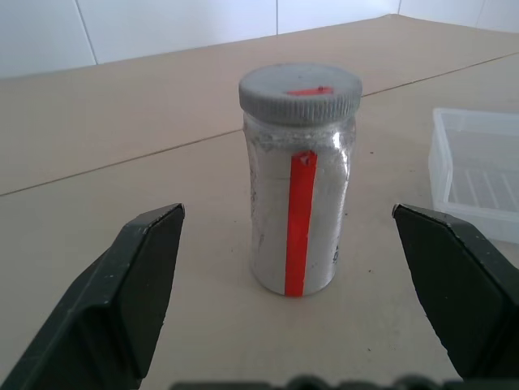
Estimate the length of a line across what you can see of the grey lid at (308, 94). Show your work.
Physical size ≈ 4.7 cm
Edge pixels: (239, 94), (361, 94)
Size in pixels = 361 - 239 = 122 px
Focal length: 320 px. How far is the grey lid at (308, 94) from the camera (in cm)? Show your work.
Distance from the camera = focal length * physical size / size in pixels = 320 * 4.7 / 122 = 12.3 cm
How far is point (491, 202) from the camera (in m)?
0.23
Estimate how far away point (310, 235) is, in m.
0.15
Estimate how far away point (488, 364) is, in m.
0.06
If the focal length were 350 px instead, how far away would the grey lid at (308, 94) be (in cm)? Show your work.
Distance from the camera = focal length * physical size / size in pixels = 350 * 4.7 / 122 = 13.5 cm
